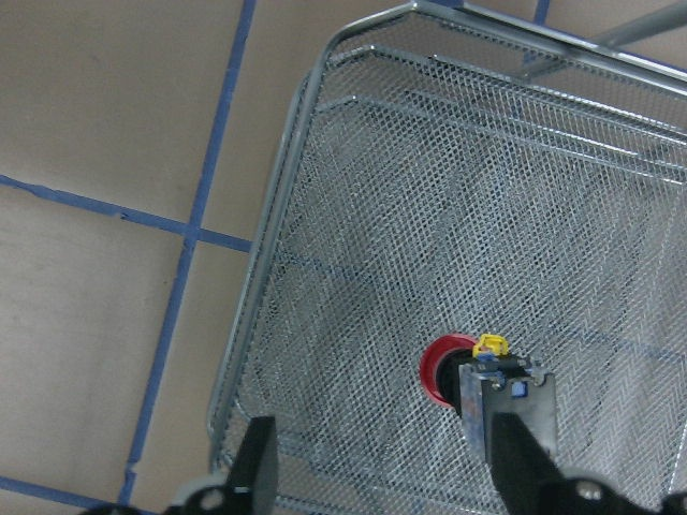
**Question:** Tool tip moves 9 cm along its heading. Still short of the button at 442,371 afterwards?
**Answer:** yes

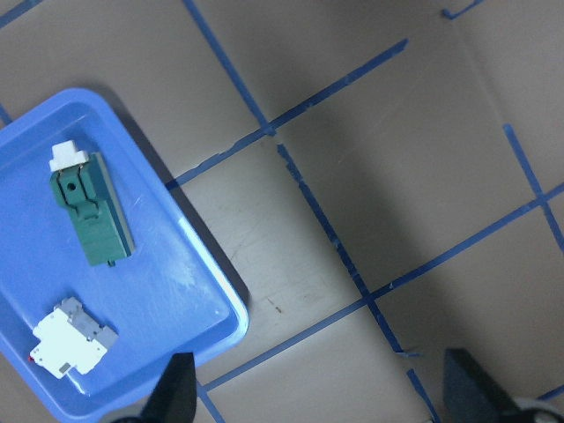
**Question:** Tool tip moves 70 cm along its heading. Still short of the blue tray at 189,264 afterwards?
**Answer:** no

